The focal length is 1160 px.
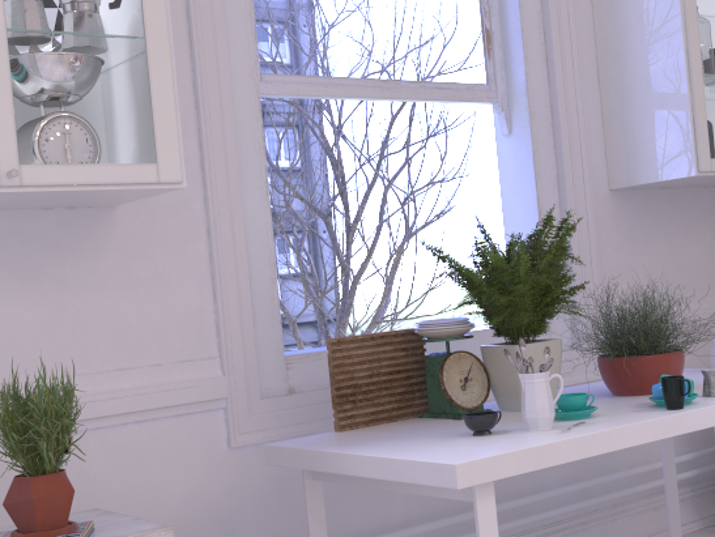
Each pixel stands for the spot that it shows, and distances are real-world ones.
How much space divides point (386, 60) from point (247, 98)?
0.60 meters

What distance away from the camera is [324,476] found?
2.80m

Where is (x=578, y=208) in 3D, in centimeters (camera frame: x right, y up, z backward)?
(75, 20, -389)

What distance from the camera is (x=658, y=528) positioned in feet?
13.0

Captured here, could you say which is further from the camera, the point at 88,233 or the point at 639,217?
the point at 639,217

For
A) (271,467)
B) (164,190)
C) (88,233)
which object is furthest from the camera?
(271,467)

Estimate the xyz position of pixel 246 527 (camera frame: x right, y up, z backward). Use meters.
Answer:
(-0.29, -0.69, -3.11)

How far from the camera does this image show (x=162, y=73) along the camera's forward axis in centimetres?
262

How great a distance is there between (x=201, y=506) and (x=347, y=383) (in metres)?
0.51

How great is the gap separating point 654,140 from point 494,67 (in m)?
0.59

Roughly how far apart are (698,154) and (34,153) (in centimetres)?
214

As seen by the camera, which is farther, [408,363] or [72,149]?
[408,363]

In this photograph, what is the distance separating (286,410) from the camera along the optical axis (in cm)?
320

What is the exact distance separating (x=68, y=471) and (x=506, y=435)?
107 cm

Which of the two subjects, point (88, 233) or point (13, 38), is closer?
point (13, 38)

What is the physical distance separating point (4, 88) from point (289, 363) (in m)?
1.17

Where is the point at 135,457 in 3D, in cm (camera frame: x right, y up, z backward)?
(-55, -47, -295)

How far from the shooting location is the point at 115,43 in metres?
2.57

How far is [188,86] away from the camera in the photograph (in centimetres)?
310

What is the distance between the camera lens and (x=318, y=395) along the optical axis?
326cm

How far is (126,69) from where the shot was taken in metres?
2.58

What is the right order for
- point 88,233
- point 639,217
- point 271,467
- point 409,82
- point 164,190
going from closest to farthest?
point 164,190
point 88,233
point 271,467
point 409,82
point 639,217

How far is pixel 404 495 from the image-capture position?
11.2ft
